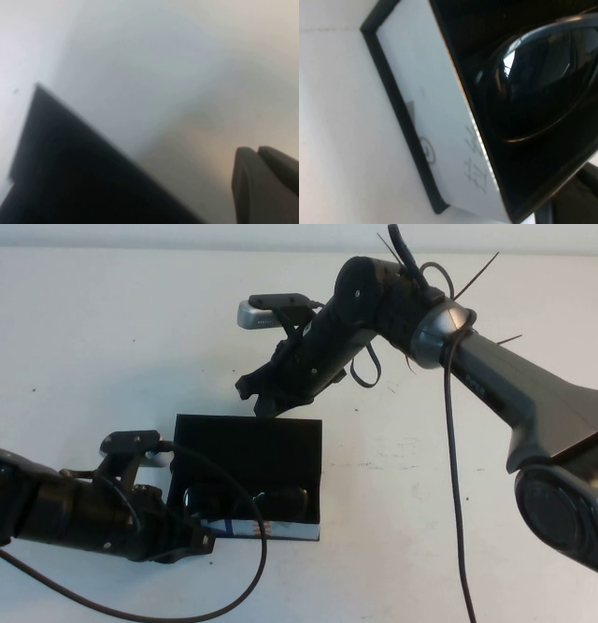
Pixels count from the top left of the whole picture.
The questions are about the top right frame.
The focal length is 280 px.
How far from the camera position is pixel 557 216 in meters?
0.064

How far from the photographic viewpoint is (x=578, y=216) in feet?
0.212

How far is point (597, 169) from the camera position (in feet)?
0.312
